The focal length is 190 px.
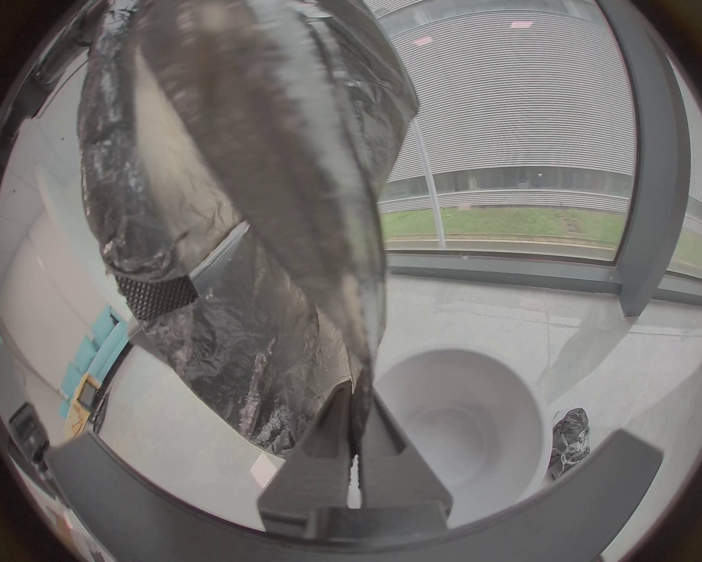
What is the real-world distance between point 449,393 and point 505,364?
0.14m

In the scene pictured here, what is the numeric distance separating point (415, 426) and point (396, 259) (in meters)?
0.55

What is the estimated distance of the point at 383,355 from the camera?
0.51 m

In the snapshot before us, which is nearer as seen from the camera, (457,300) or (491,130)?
(491,130)

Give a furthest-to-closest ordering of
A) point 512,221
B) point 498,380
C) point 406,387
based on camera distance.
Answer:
point 512,221 → point 406,387 → point 498,380

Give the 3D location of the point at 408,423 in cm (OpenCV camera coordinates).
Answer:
(12.2, 30.0, 34.5)

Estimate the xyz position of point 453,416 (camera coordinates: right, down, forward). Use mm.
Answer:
(205, 272, 311)

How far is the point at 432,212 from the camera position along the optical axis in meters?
0.56

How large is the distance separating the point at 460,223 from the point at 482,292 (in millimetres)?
220

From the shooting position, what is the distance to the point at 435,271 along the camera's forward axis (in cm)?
61.7

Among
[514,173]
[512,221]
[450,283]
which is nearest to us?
[514,173]

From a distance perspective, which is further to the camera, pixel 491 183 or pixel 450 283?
pixel 450 283

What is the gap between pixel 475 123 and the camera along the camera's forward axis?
0.32 meters

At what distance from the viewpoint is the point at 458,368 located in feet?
0.77

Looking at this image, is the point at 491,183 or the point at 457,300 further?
the point at 457,300

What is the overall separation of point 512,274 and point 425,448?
0.50 metres

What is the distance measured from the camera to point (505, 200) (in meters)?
0.41

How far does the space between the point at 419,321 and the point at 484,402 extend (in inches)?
12.43

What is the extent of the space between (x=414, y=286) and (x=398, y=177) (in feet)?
1.17

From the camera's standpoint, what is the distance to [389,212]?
25.31 inches

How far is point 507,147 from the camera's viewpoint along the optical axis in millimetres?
321

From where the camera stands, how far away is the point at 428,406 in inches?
12.73

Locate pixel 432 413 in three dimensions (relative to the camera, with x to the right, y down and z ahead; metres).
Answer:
(0.167, 0.272, 0.333)
